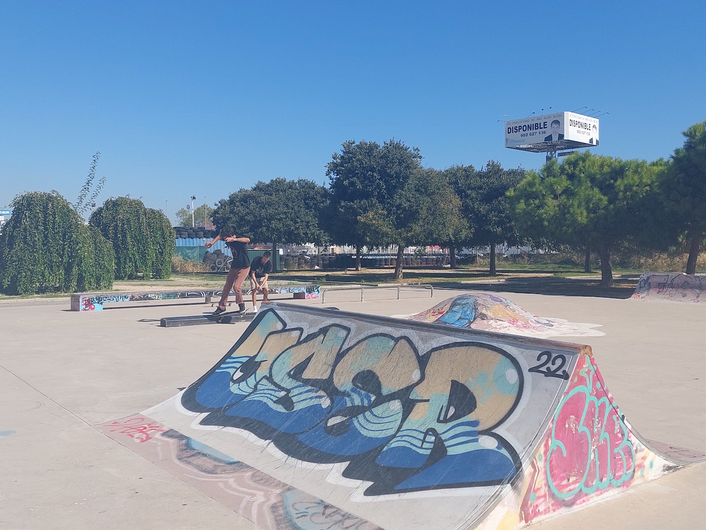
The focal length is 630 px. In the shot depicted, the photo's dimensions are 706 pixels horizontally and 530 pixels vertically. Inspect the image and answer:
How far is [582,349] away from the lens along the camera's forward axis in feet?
15.1

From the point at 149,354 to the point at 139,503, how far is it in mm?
6636

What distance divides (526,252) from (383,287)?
3848 centimetres

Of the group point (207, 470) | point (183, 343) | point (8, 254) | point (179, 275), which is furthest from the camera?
point (179, 275)

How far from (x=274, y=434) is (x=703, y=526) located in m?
3.39

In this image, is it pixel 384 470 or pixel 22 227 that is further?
pixel 22 227

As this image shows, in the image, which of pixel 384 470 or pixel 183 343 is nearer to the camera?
pixel 384 470

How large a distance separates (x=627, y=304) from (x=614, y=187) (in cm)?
958

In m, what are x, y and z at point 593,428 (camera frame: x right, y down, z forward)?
(1.74, 1.18, 4.59)

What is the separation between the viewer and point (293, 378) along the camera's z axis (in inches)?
256

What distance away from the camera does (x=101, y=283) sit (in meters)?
26.1

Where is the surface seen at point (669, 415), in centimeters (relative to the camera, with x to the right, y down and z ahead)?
(351, 168, 707)

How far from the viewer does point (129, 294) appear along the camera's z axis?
19209 millimetres

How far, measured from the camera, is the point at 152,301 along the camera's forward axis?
69.0 feet

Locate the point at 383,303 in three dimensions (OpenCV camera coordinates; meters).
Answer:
(1.05, 1.32, 21.47)

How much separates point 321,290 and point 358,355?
665 inches

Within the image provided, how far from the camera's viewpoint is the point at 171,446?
581cm

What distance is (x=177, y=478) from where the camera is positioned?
5028 mm

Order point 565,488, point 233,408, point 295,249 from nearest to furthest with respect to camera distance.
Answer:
point 565,488 < point 233,408 < point 295,249

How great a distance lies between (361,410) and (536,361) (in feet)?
5.25

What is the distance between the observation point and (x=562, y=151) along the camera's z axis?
198ft

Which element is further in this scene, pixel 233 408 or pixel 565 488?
pixel 233 408

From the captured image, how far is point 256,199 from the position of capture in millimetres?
45067
